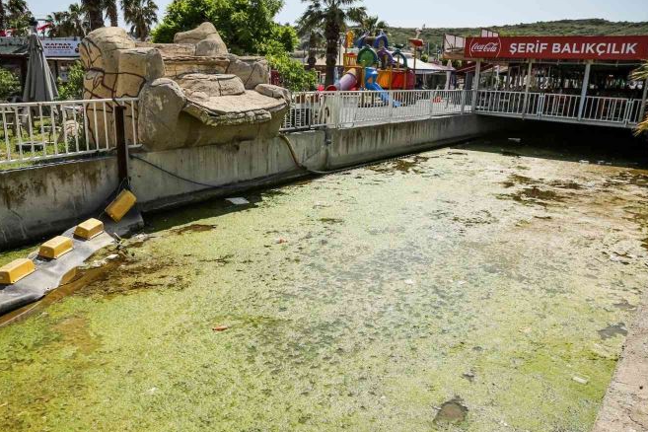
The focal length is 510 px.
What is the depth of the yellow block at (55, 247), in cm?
545.3
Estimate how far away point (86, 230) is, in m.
6.070
